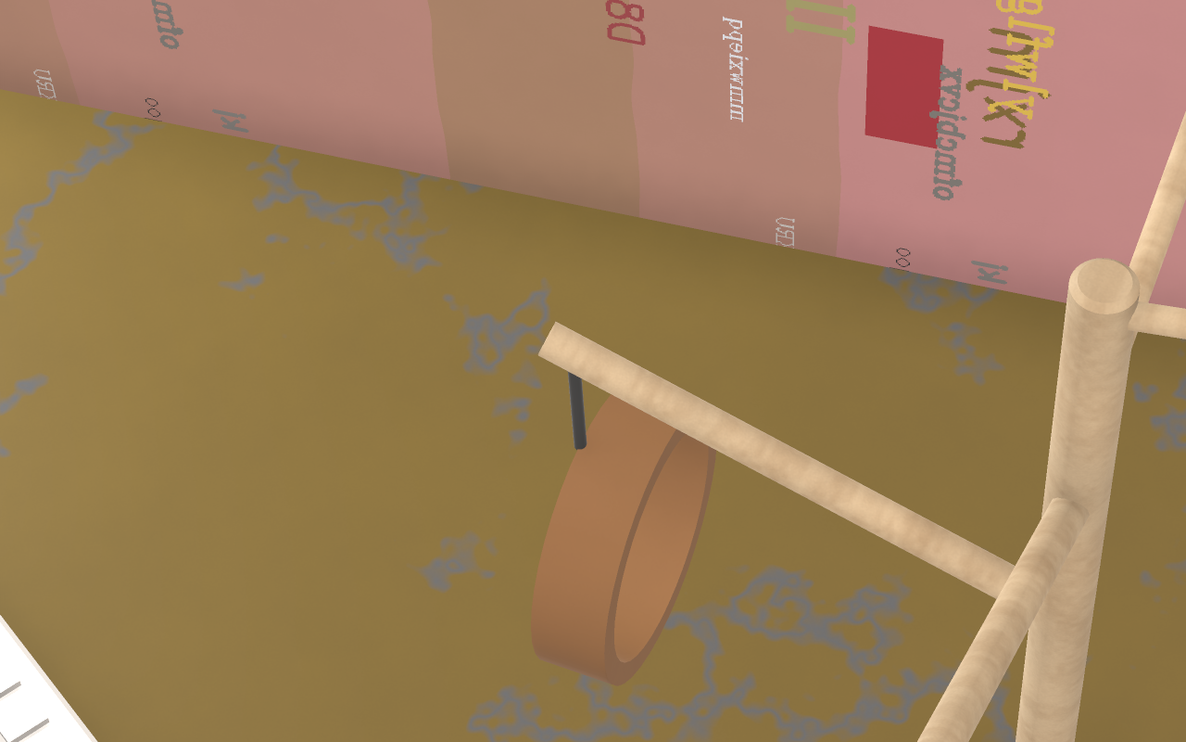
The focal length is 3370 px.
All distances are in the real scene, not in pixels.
### Please give distance of the point at (902, 142) from the point at (57, 19).
approx 0.34m

### If I'm looking through this camera, how far away is the point at (865, 377)?
Maybe 1.26m.

### The point at (57, 19) — depth?
1.32m, roughly.

### Along the viewing direction, how far away is the point at (791, 675)?
1.19m, roughly.

